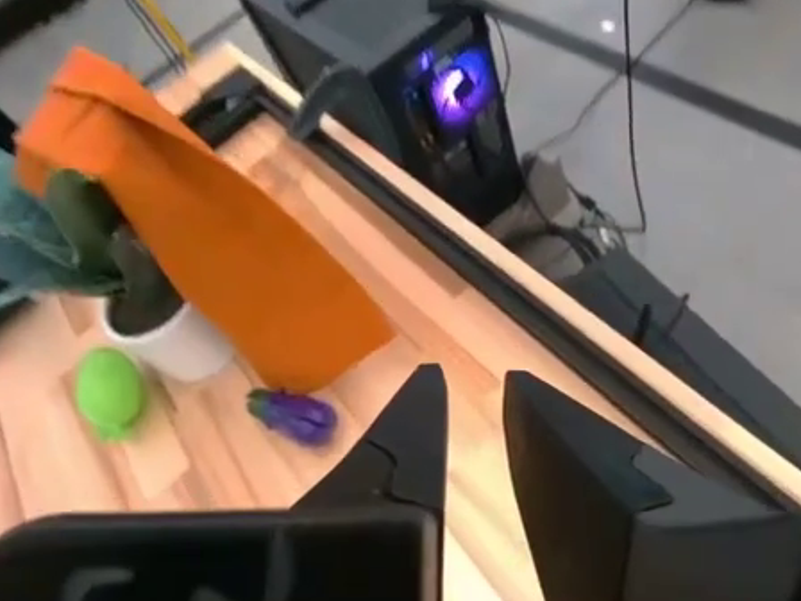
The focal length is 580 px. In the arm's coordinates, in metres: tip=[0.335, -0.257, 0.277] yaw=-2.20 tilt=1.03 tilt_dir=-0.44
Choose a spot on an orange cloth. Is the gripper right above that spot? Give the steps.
Orange cloth: pixel (217, 237)
Going straight down, the gripper lands: below the picture
Gap right in the picture: about -0.174 m
Gap up in the picture: about 0.192 m
Picture right, in the arm's axes = (cos(yaw), sin(yaw)) = (cos(-2.20), sin(-2.20)) = (-0.589, -0.808)
Picture up, in the arm's axes = (-sin(yaw), cos(yaw)) = (0.808, -0.589)
Move = gap right * picture right + gap up * picture up = -0.174 * (-0.589, -0.808) + 0.192 * (0.808, -0.589) = (0.258, 0.028) m
New position = tip + move = (0.335, -0.257) + (0.258, 0.028) = (0.593, -0.229) m
Length of the move = sqrt(0.258^2 + 0.028^2) = 0.260 m
Lined up (within 0.02 m)? 0.260 >= 0.02, so no
